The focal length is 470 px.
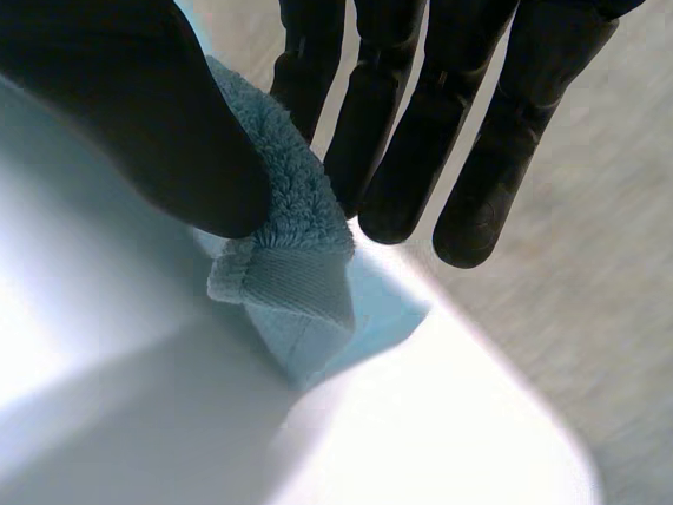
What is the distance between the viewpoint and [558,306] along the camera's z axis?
0.540m

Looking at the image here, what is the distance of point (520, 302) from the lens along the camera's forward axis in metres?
0.556

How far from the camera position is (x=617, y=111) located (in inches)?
19.23

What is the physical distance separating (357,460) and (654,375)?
40.3 centimetres

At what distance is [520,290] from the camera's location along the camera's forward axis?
1.817ft

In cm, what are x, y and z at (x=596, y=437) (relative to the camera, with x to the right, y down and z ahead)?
(30.4, 21.6, 54.7)

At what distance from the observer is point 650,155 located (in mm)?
484

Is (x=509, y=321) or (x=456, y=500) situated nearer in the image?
(x=456, y=500)

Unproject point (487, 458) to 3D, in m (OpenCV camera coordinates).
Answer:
(0.129, 0.176, 0.397)

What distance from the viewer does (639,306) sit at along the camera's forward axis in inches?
20.05

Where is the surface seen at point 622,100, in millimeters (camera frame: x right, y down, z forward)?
(295, -157, 486)

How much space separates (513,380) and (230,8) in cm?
62.2

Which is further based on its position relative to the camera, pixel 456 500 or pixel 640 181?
pixel 640 181

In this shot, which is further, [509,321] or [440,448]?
[509,321]

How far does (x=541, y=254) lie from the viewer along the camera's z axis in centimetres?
53.8

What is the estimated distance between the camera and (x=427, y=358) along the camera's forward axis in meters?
0.446

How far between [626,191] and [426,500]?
15.17 inches

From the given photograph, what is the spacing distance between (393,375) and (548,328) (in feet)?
0.861

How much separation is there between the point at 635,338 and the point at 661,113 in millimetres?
237

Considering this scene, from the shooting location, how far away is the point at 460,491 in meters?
0.340

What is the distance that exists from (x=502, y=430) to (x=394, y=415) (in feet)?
0.558
